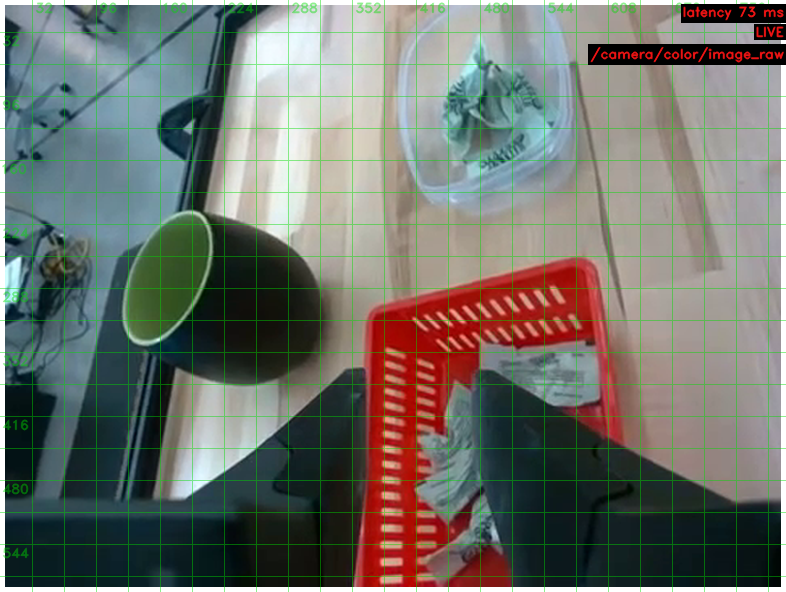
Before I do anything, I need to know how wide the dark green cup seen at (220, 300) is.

12.9 centimetres.

